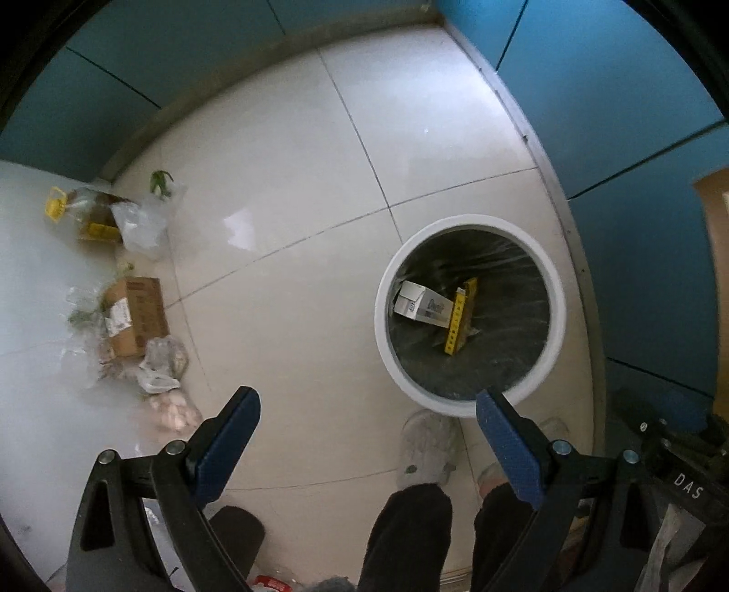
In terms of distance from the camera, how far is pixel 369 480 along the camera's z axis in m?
0.60

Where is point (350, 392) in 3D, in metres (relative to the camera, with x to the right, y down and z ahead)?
(-0.036, 0.192, 0.586)

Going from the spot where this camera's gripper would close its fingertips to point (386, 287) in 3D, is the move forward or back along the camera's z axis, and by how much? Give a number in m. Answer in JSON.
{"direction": "forward", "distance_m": 0.178}

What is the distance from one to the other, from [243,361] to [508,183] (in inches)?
29.02

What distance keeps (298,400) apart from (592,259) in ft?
2.28

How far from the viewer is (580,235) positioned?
409 millimetres

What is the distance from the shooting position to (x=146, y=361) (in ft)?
1.69

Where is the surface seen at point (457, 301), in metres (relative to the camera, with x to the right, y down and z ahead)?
(0.147, -0.006, 0.433)

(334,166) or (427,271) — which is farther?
(334,166)

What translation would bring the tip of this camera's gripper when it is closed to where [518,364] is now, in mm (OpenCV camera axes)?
(211, 48, 206)

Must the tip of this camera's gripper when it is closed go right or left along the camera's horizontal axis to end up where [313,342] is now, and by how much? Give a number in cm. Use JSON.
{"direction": "left", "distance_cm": 11.4}

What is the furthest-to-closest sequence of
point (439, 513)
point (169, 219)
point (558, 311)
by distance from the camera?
point (169, 219), point (439, 513), point (558, 311)

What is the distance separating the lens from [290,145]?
562 millimetres

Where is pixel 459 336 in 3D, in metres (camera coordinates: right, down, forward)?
(0.161, 0.055, 0.456)

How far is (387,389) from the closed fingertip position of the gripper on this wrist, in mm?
471

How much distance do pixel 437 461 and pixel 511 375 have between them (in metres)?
0.29

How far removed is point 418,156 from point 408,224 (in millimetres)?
161

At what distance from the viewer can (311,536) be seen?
64.2 cm

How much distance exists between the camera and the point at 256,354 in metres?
0.61

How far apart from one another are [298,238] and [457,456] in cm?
62.5

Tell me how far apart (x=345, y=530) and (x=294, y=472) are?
10.34 inches

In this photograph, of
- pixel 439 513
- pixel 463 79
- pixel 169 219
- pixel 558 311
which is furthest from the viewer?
pixel 169 219

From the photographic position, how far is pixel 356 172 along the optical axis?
0.55 m

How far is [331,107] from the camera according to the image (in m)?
0.54

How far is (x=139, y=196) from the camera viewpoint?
622 millimetres

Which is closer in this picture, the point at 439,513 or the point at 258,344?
the point at 439,513

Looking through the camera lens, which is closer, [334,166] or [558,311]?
[558,311]
